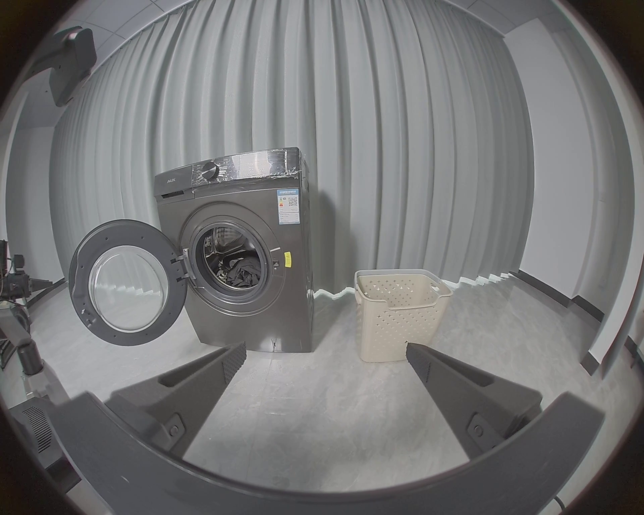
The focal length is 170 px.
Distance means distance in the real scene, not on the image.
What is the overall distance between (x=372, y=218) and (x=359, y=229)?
0.367ft

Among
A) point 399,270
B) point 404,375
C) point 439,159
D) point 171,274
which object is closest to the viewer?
point 171,274

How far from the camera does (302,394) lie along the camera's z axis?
0.561 m

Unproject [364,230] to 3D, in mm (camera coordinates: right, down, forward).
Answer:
(279, -183, 1139)

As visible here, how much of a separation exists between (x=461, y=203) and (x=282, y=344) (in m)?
1.478

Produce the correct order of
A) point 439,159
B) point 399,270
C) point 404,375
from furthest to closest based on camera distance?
1. point 439,159
2. point 399,270
3. point 404,375

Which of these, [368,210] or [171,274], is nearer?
[171,274]

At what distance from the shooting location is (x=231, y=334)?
71.1 centimetres

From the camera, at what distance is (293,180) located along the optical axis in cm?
50.0

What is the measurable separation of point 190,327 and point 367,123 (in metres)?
1.663

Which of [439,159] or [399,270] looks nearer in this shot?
[399,270]

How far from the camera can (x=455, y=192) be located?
1022mm

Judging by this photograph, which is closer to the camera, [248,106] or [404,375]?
[404,375]

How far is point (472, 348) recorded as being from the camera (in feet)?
2.156

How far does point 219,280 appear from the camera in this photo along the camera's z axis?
0.702 metres

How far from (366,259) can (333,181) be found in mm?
568

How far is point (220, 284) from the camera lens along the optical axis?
2.281 feet

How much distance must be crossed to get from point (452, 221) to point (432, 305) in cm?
88.4

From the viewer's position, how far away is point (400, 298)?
0.836m

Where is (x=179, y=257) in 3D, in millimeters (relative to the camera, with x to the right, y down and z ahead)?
(-552, 0, 555)

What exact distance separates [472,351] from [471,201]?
1.046 metres

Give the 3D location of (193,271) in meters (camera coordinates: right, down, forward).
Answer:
(-0.525, 0.056, 0.610)

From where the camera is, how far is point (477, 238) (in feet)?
3.719
